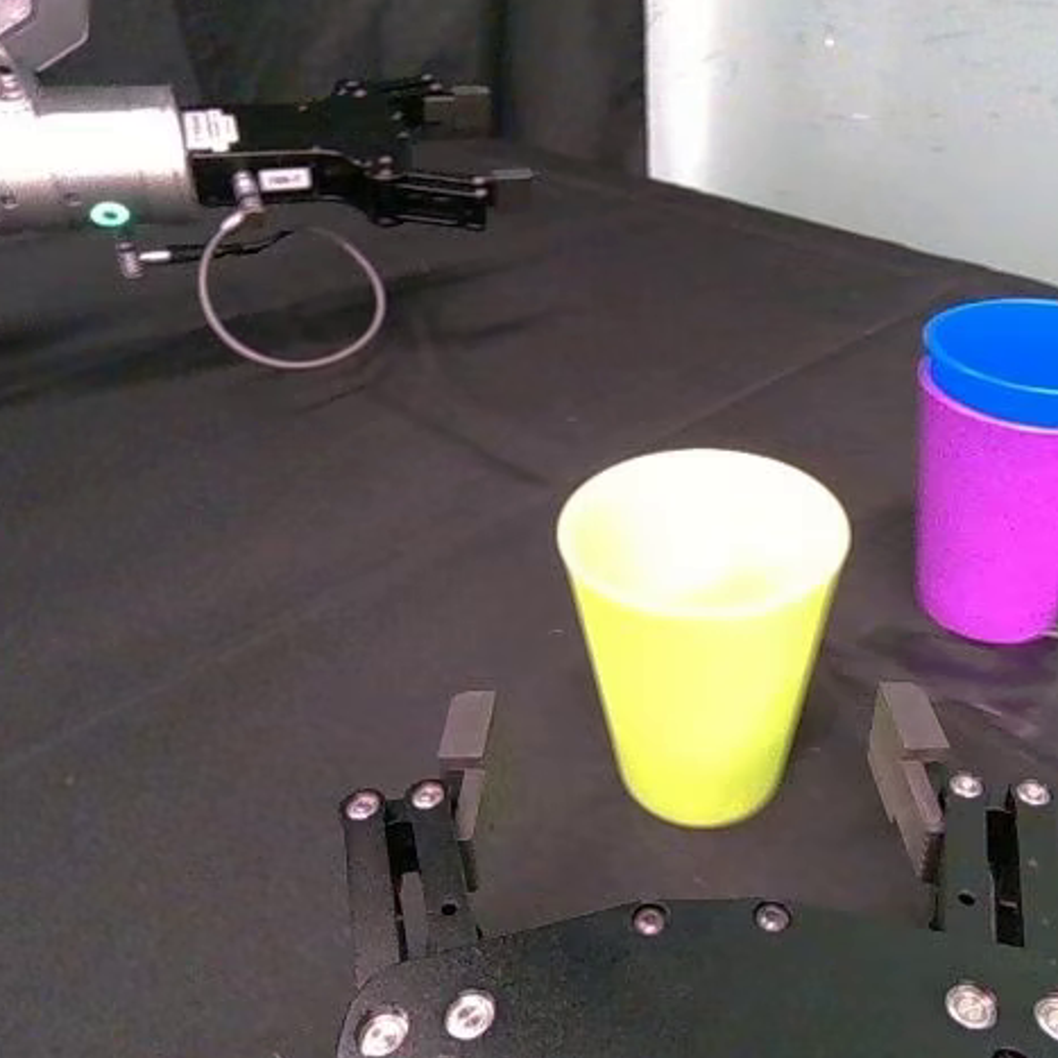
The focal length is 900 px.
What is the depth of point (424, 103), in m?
0.45
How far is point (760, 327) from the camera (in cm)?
48.8
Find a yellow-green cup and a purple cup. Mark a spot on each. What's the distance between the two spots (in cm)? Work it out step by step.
Yellow-green cup: pixel (703, 553), depth ≈ 23.6 cm
Purple cup: pixel (1016, 497), depth ≈ 23.8 cm
Offset across the image ≈ 8.5 cm
Depth offset = 23.8 - 23.6 = 0.2 cm
Distance = sqrt(offset across the image^2 + depth offset^2) = sqrt(8.5^2 + 0.2^2) = 8.5 cm
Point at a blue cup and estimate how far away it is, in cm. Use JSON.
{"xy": [1025, 361], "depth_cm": 27.4}
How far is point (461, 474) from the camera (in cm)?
37.6
